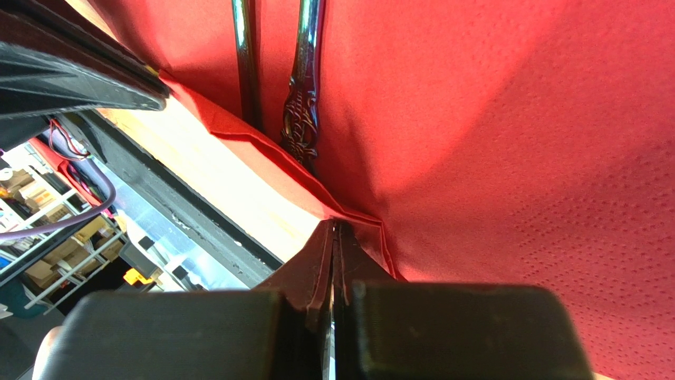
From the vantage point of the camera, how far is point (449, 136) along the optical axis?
0.083m

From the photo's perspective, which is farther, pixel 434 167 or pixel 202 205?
pixel 202 205

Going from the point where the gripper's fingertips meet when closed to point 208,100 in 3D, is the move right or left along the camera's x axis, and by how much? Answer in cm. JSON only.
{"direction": "left", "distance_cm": 5.1}

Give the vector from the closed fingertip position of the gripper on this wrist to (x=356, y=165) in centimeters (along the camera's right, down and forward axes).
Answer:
(0.8, -2.5, -3.6)

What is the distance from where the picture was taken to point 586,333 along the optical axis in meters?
0.102

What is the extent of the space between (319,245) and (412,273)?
5.1 centimetres

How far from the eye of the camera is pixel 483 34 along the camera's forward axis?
62 millimetres

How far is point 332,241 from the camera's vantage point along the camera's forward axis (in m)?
0.118

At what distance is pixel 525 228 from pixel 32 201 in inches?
190.25

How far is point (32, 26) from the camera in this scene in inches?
4.55

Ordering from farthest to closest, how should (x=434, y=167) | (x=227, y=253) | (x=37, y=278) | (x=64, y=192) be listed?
(x=37, y=278), (x=64, y=192), (x=227, y=253), (x=434, y=167)

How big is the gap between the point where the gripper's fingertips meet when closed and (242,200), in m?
0.087

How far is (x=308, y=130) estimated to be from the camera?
0.115m

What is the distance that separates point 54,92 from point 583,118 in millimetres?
186

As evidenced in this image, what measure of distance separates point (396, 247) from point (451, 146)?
0.201 ft

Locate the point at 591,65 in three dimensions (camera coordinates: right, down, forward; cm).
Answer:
(4.3, -2.0, 5.6)

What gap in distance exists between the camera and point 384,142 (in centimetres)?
9.8

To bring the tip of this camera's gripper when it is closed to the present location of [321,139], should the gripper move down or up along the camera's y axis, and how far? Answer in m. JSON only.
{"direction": "up", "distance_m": 0.034}

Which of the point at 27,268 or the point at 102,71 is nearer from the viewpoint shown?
the point at 102,71

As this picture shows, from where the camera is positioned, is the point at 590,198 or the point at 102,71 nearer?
the point at 590,198

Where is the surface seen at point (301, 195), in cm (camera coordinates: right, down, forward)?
(-1.3, 0.3, 13.8)

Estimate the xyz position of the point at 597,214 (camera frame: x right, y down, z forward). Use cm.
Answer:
(5.7, 0.5, 7.3)

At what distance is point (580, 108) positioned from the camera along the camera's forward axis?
6.1cm

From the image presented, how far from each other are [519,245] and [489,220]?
10mm

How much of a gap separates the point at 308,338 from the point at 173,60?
0.445ft

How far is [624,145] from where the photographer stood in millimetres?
61

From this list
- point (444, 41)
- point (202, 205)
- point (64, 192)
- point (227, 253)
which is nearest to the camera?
point (444, 41)
